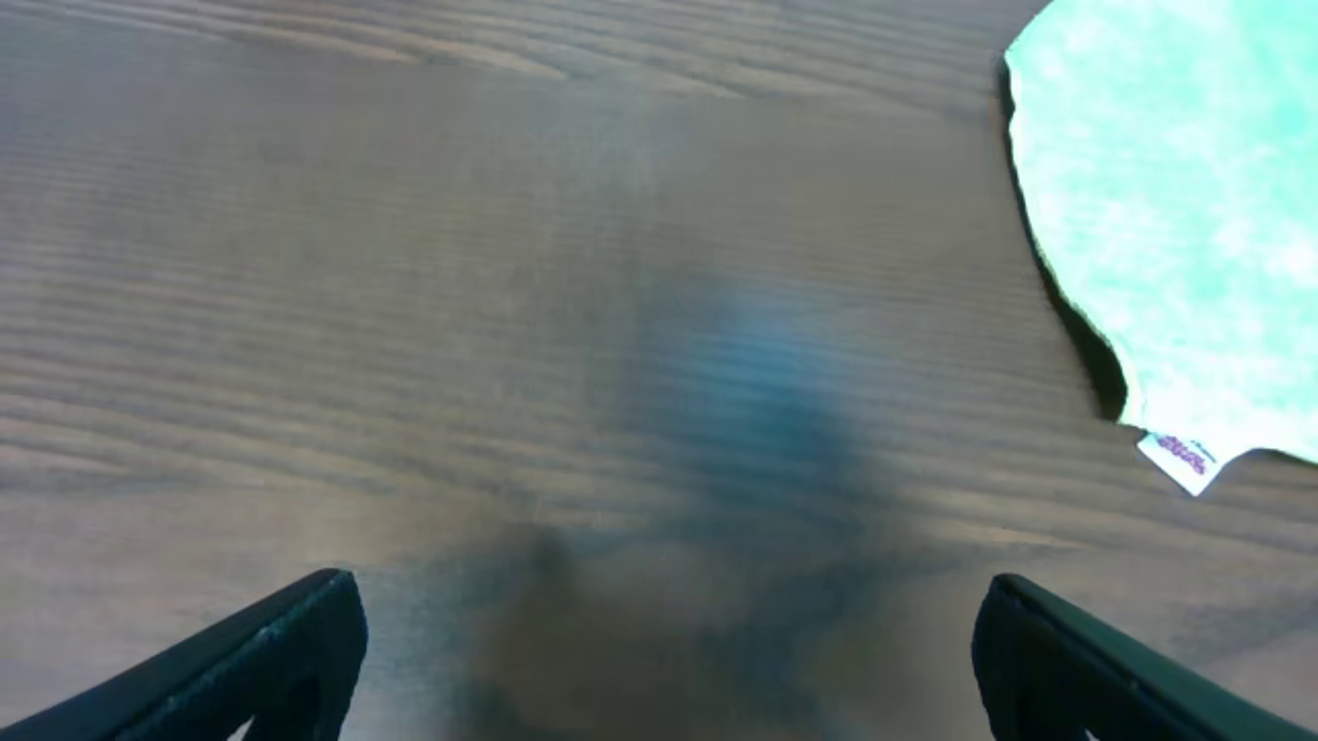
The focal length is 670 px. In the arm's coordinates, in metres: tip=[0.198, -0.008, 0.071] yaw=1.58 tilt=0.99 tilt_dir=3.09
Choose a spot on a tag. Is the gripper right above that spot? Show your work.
Tag: at (1183, 455)
Going straight down, the gripper lands at: (626, 674)
Offset right in the image ≈ 0.175 m
Offset up in the image ≈ 0.066 m
Image right, in the arm's axes = (cos(yaw), sin(yaw)) = (cos(1.58), sin(1.58)) = (-0.009, 1.000)
Image up, in the arm's axes = (-sin(yaw), cos(yaw)) = (-1.000, -0.009)
Move = offset right × image right + offset up × image up = 0.175 × (-0.009, 1.000) + 0.066 × (-1.000, -0.009) = (-0.068, 0.174) m
New position = tip + move = (0.198, -0.008) + (-0.068, 0.174) = (0.130, 0.166) m
Distance to move = √((-0.068)² + 0.174²) = 0.187 m
Lined up (within 0.02 m)? 0.187 ≥ 0.02, so no
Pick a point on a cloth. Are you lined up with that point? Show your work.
Cloth: at (1164, 85)
Going straight down, the gripper lands at: (626, 674)
Offset right in the image ≈ 0.239 m
Offset up in the image ≈ 0.253 m
Image right, in the arm's axes = (cos(yaw), sin(yaw)) = (cos(1.58), sin(1.58)) = (-0.009, 1.000)
Image up, in the arm's axes = (-sin(yaw), cos(yaw)) = (-1.000, -0.009)
Move = offset right × image right + offset up × image up = 0.239 × (-0.009, 1.000) + 0.253 × (-1.000, -0.009) = (-0.255, 0.237) m
New position = tip + move = (0.198, -0.008) + (-0.255, 0.237) = (-0.057, 0.229) m
Distance to move = √((-0.255)² + 0.237²) = 0.348 m
Lined up (within 0.02 m)? 0.348 ≥ 0.02, so no
